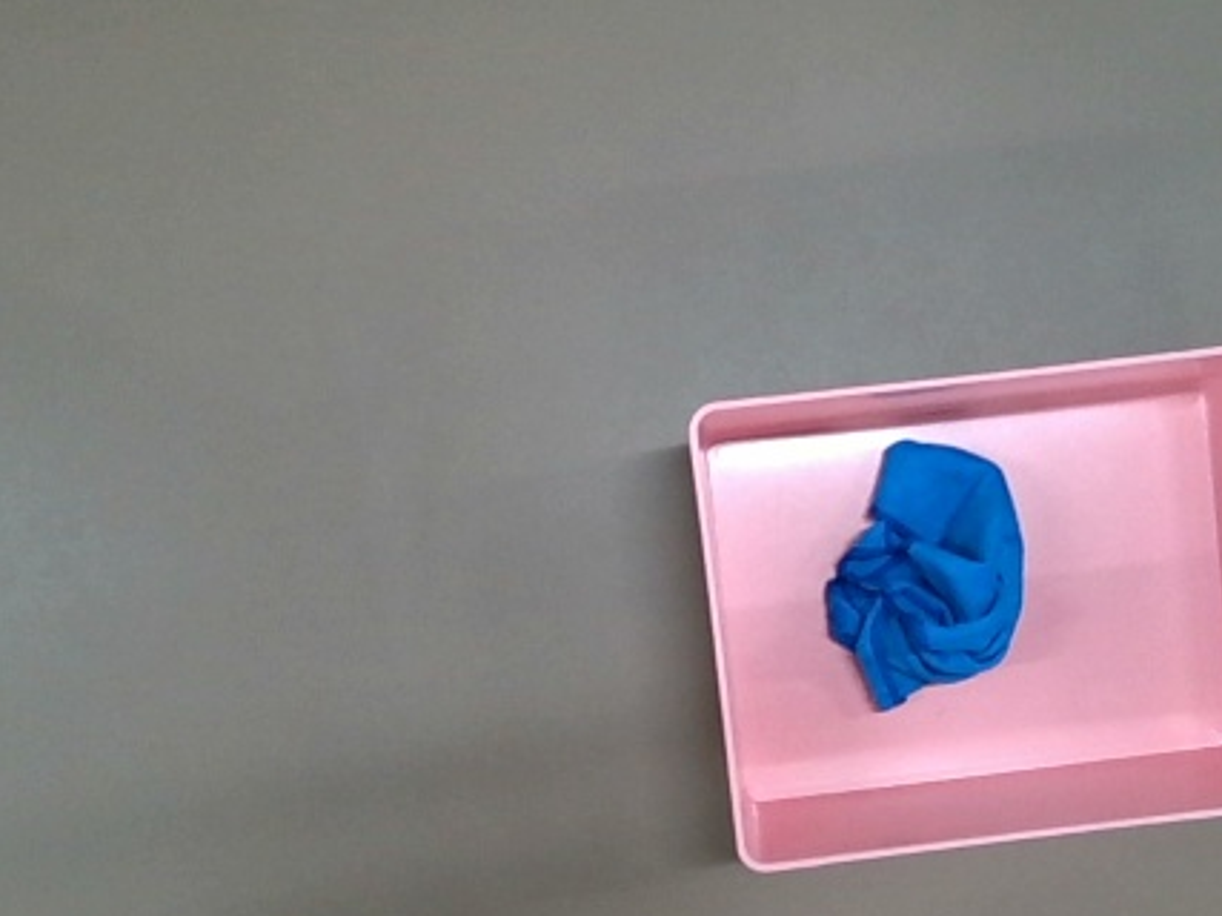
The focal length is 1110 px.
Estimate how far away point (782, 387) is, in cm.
64.6
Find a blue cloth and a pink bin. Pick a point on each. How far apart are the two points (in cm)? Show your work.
Blue cloth: pixel (925, 593), depth ≈ 60.8 cm
Pink bin: pixel (1169, 685), depth ≈ 65.8 cm
Gap across the image ≈ 16.6 cm
Depth gap = 65.8 − 60.8 = 5.0 cm
Straight-line distance = √(gap across the image² + depth gap²) = √(16.6² + 5.0²) = 17.3 cm
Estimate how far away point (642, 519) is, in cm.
65.0
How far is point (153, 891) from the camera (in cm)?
66.5
